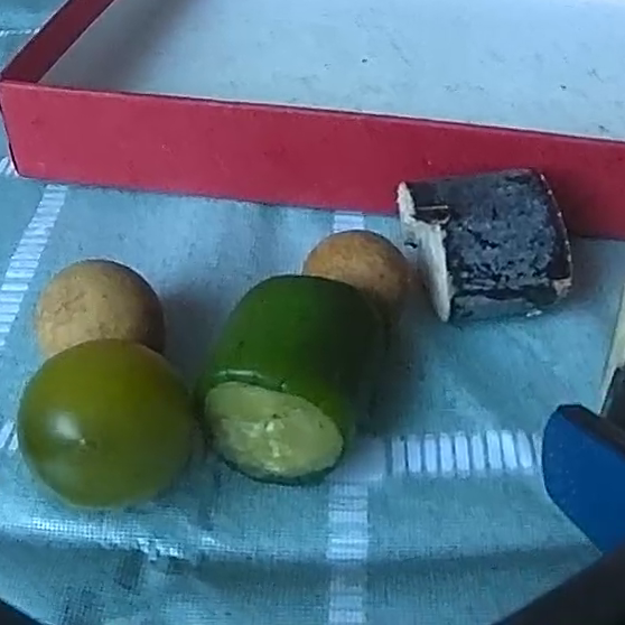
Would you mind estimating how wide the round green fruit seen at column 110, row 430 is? ~3.3 cm
